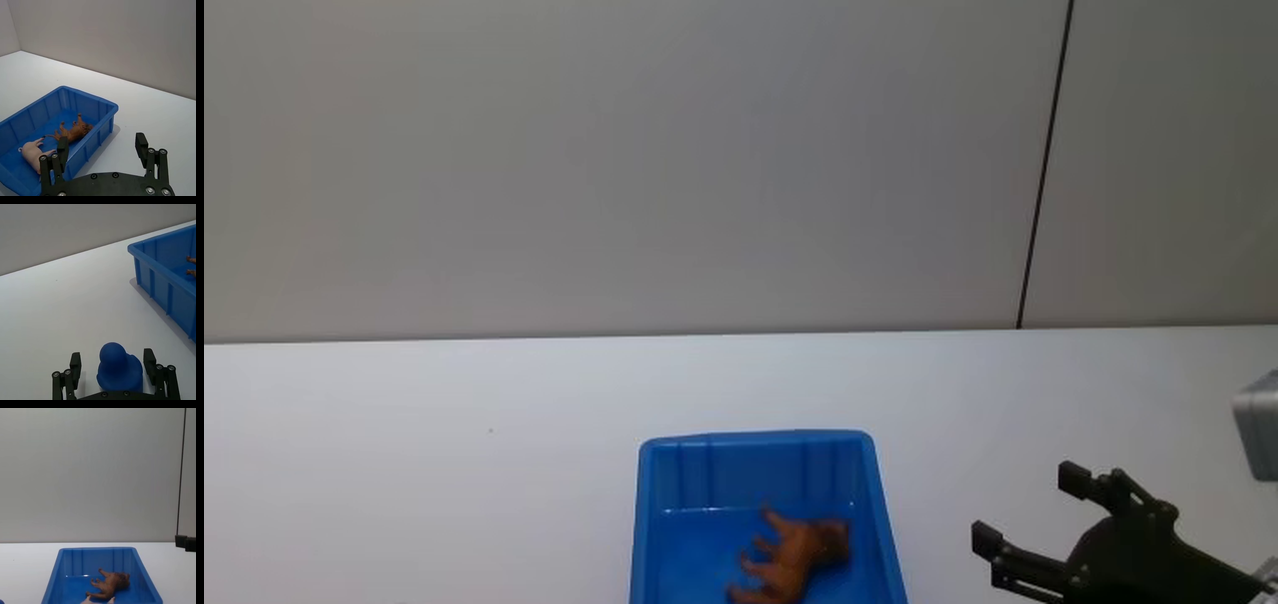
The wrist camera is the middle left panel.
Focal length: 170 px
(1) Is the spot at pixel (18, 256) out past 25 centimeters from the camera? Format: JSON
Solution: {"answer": true}
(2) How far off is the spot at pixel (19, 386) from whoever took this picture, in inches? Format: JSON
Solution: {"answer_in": 7.1}
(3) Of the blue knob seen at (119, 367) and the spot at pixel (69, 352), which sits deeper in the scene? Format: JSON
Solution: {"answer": "spot at pixel (69, 352)"}
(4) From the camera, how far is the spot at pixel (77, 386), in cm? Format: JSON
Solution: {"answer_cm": 15.3}
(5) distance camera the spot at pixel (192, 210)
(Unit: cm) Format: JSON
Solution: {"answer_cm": 51.4}
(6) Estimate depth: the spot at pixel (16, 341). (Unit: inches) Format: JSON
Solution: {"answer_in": 9.3}
